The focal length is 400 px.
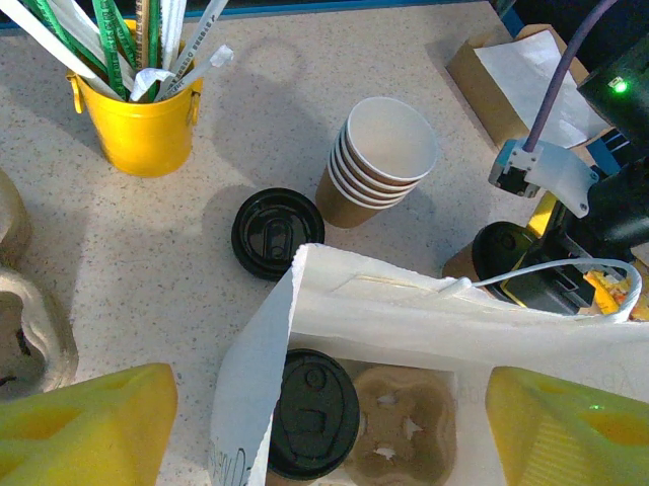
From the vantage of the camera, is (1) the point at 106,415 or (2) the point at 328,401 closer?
(1) the point at 106,415

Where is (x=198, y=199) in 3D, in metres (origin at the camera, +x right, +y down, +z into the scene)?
(-0.135, -0.045, 0.421)

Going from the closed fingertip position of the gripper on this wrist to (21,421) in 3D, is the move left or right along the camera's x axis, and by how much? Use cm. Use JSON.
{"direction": "left", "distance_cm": 5.4}

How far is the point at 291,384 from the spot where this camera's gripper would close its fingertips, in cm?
20.1

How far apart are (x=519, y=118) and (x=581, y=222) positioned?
11.57 inches

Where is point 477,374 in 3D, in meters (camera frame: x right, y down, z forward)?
(0.139, 0.120, 0.357)

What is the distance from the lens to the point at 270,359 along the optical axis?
156 mm

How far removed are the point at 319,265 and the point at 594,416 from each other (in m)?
0.112

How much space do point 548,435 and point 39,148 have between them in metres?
0.473

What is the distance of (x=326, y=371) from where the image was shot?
29.7cm

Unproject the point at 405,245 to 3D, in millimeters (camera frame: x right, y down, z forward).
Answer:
(98, 4, 481)

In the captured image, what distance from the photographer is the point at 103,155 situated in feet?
1.333

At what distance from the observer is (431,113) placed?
0.577 meters

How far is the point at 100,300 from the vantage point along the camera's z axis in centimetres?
35.8

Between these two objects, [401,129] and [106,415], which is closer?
[106,415]

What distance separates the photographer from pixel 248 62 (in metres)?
0.509

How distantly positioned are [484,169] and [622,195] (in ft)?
0.988

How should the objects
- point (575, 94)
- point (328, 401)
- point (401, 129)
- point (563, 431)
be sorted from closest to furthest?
point (563, 431) → point (328, 401) → point (401, 129) → point (575, 94)

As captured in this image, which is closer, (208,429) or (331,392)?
(331,392)

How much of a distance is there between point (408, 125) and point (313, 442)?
0.284 metres

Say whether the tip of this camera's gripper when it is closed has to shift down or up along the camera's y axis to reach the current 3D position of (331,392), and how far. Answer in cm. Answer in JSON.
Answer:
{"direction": "down", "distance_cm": 7.6}

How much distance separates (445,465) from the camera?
0.349 metres

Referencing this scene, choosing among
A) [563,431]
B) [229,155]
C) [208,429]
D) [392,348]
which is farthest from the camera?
[229,155]

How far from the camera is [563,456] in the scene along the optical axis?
6.5 cm

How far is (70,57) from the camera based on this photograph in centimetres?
28.8

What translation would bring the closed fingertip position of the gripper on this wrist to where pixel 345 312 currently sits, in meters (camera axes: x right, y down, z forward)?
(0.011, 0.008, 0.147)

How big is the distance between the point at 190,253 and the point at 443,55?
1.683 feet
